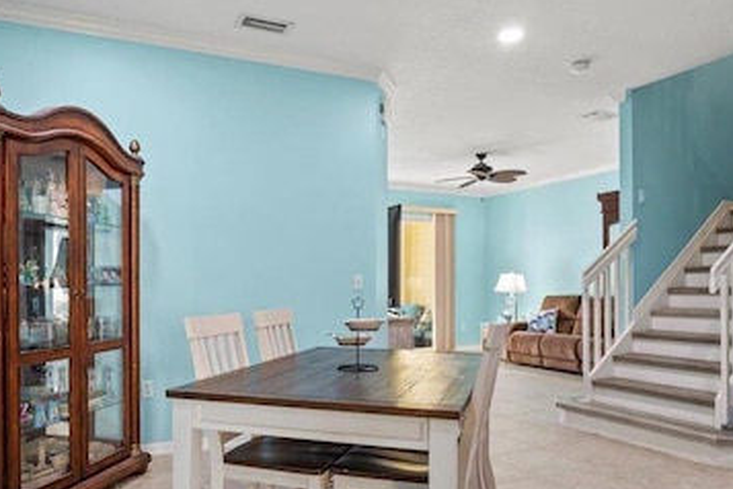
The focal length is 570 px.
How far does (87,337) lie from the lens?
270 centimetres

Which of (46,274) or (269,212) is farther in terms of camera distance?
(269,212)

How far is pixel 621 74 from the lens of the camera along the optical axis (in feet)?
15.2

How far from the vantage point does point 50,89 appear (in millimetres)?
3364

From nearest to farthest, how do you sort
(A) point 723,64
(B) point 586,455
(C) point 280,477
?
(C) point 280,477 < (B) point 586,455 < (A) point 723,64

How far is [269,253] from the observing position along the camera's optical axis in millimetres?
3965

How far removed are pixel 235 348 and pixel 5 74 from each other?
2.11m

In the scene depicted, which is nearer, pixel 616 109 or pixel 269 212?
pixel 269 212

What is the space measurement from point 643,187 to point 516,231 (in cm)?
463

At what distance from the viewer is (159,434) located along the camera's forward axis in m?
3.44

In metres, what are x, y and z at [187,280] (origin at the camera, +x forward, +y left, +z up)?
(3.65, 1.17, -0.24)

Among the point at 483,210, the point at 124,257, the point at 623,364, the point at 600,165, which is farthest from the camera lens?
the point at 483,210

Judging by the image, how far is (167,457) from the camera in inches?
134

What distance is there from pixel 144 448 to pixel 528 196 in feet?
24.5

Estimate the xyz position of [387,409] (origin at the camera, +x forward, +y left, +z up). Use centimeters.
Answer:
(161, -6, -48)

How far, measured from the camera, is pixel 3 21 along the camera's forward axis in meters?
3.29

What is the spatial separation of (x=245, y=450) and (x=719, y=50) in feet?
13.3

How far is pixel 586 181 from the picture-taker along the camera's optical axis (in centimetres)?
856

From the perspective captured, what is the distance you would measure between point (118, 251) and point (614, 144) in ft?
19.0

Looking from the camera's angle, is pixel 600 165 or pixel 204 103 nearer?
pixel 204 103

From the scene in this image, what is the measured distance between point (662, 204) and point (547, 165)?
2958mm

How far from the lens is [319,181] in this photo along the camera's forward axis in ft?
13.8

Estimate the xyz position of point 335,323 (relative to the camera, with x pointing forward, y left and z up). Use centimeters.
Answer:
(422, 24, -60)
